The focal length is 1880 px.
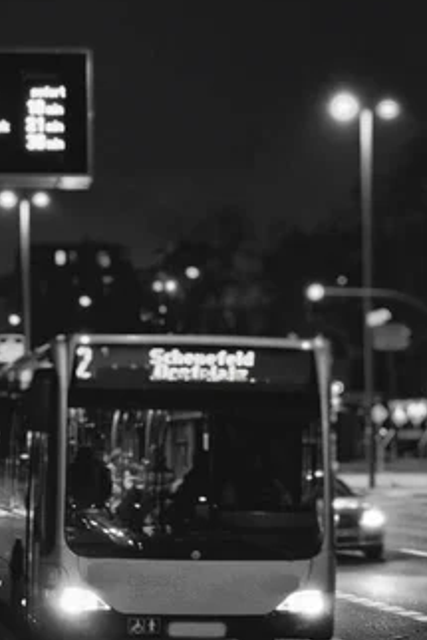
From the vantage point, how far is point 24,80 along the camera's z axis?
48.4ft

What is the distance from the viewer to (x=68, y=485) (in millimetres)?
15063

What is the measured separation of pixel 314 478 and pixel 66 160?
319 cm

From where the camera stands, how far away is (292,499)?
1488 centimetres

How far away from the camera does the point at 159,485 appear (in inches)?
587

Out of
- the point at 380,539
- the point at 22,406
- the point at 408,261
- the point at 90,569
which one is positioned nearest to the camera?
the point at 90,569

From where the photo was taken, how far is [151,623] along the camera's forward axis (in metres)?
14.5

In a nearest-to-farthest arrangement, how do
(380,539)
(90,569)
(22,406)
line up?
(90,569) < (22,406) < (380,539)

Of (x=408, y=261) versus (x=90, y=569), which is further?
(x=408, y=261)

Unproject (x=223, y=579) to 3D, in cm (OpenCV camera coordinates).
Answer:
(8, 201, 1452)

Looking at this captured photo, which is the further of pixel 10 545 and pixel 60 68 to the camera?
pixel 10 545

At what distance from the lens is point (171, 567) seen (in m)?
14.5

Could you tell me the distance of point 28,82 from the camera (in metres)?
14.8

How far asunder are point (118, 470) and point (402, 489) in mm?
46946

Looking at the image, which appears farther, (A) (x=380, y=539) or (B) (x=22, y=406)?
(A) (x=380, y=539)

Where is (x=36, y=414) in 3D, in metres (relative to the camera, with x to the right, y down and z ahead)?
(-1.51, 0.80, 15.97)

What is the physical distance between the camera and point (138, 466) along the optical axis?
49.3ft

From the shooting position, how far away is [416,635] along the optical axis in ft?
59.3

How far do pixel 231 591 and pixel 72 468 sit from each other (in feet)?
5.47

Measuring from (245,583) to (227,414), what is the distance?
143 centimetres

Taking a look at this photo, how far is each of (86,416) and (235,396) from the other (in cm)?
123

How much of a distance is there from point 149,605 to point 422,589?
9.33m

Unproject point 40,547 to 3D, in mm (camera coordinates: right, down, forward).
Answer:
(-1437, 1889, 15527)
